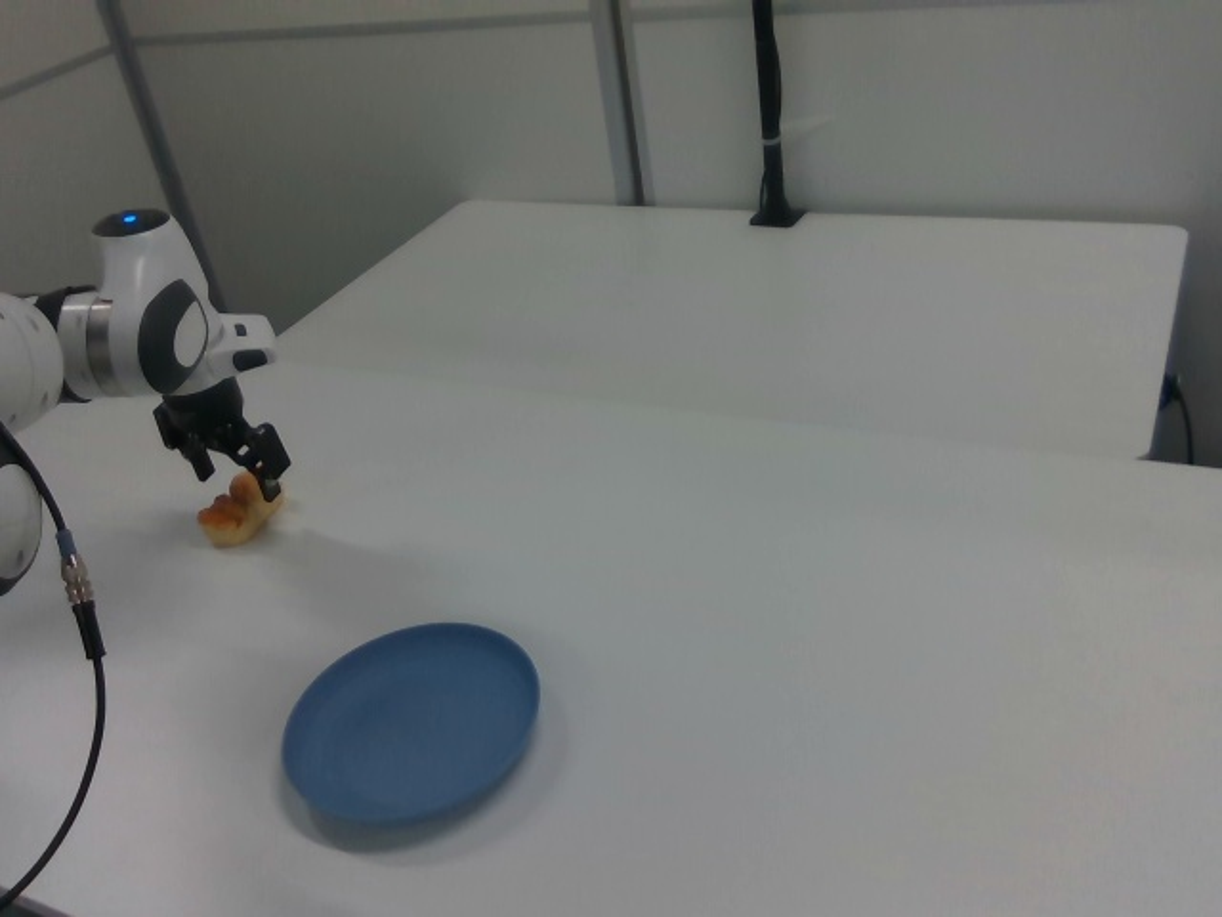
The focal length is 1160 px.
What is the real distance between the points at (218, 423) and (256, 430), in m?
0.039
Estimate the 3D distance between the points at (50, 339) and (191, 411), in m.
0.362
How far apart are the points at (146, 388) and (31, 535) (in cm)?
37.0
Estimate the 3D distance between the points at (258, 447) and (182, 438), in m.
0.134
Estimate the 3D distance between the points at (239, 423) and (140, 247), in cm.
23.7
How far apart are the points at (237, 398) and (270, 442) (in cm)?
5.7
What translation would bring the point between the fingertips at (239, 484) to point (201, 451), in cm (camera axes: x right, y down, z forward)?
-4.1, -3.7, -0.7
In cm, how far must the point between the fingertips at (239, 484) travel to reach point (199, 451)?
5.7
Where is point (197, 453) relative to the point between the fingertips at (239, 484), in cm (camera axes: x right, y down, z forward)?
-4.4, -3.5, -1.1
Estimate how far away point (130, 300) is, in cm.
102.8
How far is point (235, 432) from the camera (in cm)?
122.5
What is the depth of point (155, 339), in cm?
102.5
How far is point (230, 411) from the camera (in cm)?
121.1
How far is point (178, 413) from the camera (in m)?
1.194
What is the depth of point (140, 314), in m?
1.022
